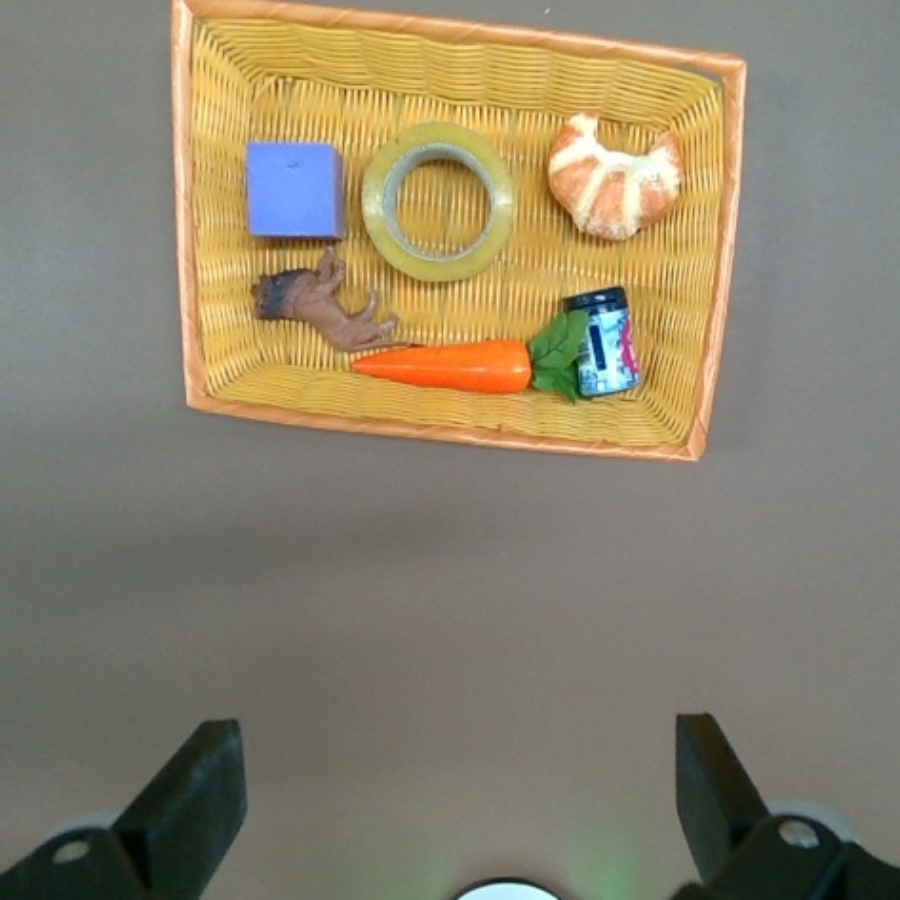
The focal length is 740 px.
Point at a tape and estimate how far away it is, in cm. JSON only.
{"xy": [423, 143], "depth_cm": 52.9}
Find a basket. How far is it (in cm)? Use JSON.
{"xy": [263, 71], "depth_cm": 53.6}
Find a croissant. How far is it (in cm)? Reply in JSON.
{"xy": [613, 195], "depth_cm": 53.2}
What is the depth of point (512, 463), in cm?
62.1
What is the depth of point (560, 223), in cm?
58.2
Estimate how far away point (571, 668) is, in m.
0.658
